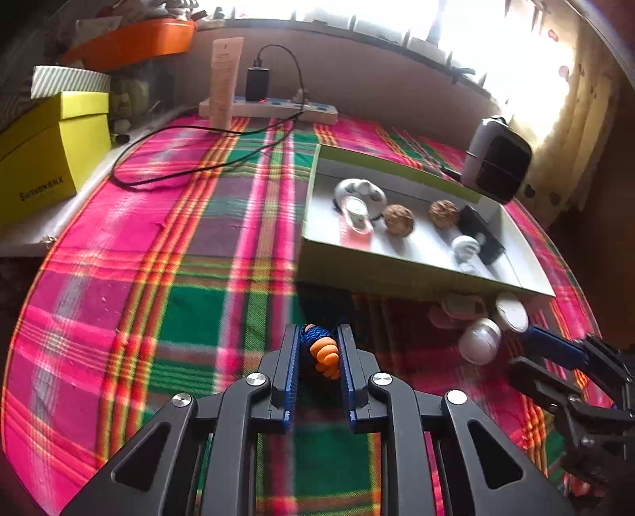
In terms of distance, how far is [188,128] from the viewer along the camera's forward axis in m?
0.29

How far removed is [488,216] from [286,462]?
33.1cm

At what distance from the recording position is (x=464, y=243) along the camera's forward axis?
0.18 m

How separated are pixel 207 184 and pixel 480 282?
0.786 ft

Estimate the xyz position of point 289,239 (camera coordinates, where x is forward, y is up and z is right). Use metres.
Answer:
(0.175, 0.022, -0.020)

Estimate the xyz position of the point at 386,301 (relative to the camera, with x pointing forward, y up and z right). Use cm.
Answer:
(15.5, -2.1, 4.5)

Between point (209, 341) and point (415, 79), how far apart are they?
0.68m

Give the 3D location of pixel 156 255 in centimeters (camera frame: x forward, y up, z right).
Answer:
(14.3, 1.0, -11.2)

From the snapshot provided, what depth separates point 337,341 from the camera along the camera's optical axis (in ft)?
0.37

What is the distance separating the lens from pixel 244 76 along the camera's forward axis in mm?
407

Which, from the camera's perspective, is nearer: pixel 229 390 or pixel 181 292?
pixel 229 390

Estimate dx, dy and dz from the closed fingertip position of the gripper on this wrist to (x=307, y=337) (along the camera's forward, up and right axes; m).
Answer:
(-0.014, 0.002, -0.005)

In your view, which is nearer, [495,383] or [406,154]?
[495,383]

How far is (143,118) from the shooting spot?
306 millimetres

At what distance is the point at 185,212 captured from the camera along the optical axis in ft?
0.57

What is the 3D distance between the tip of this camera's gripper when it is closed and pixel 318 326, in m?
0.006

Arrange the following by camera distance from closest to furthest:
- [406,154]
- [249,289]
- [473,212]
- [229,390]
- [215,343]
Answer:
[229,390] < [215,343] < [249,289] < [473,212] < [406,154]

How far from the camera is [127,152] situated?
0.23 metres

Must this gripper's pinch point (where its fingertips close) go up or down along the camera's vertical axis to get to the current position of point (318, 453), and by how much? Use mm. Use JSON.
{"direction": "down", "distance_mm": 51}

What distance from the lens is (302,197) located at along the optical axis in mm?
212

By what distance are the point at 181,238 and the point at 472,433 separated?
19.4 cm

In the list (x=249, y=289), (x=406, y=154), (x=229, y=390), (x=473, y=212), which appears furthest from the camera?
(x=406, y=154)

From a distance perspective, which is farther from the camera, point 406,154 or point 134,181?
point 406,154

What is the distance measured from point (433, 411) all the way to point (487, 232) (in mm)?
205

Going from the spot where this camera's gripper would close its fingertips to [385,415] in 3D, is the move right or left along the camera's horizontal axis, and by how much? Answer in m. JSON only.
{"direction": "right", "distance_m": 0.022}

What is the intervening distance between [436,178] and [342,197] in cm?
12.2

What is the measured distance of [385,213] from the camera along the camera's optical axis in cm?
19.0
